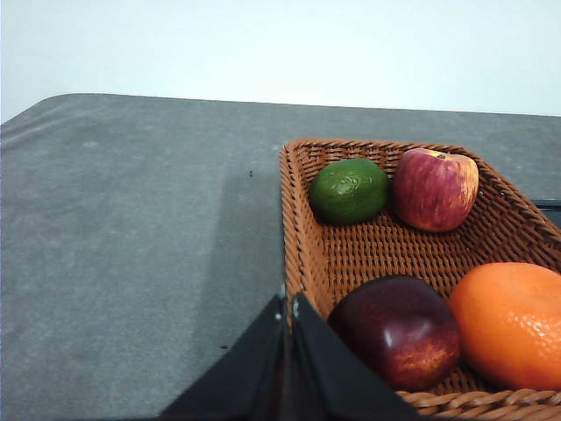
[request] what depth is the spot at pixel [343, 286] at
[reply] 29.8 cm
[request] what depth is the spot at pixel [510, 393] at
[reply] 17.1 cm
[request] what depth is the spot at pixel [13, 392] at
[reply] 22.2 cm
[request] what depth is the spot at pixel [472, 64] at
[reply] 69.1 cm
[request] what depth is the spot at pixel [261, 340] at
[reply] 9.5 cm
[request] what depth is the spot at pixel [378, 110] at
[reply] 72.7 cm
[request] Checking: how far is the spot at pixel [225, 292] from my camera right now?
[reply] 30.1 cm
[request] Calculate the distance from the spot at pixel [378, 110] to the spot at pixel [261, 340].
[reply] 68.7 cm
